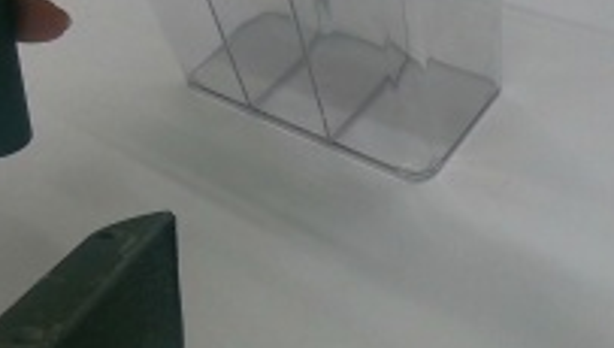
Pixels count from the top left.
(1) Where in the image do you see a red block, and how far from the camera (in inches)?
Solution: No red block in this image
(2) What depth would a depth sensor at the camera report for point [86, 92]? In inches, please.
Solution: 12.2 inches
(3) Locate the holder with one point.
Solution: [349, 40]
